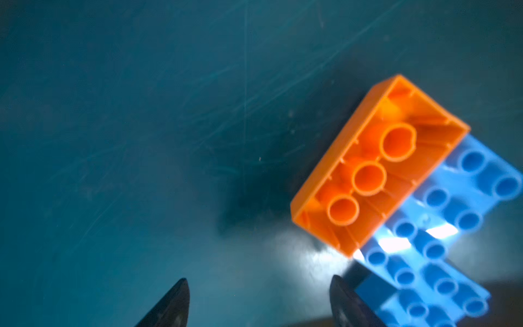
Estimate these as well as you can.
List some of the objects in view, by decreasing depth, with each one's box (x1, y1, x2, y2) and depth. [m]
- blue toy brick: [354, 135, 522, 327], 0.081 m
- orange toy brick: [291, 75, 470, 256], 0.072 m

